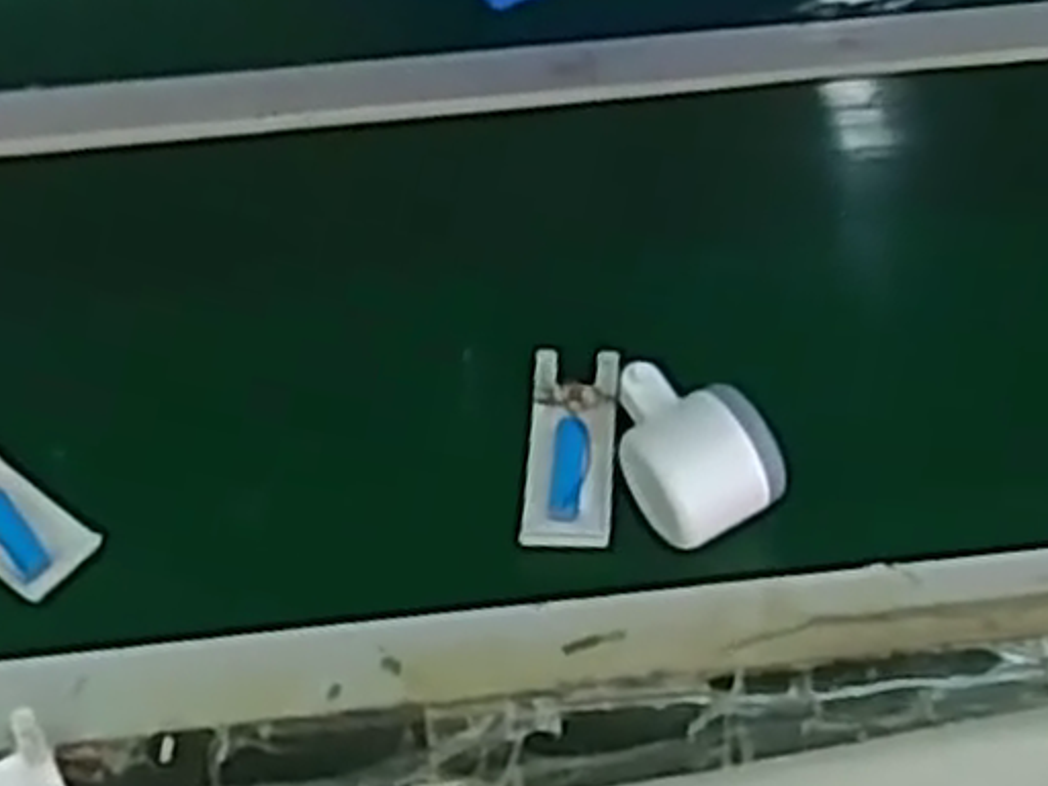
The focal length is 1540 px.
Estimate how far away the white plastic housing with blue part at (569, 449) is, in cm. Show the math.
Edges: (556, 349), (545, 548)
Physical size ≈ 9.2 cm
Size in the image = sqrt((556 - 545)^2 + (548 - 349)^2) = 199 px
Depth = focal length * physical size / size in the image = 1540 * 9.2 / 199 = 71.2 cm
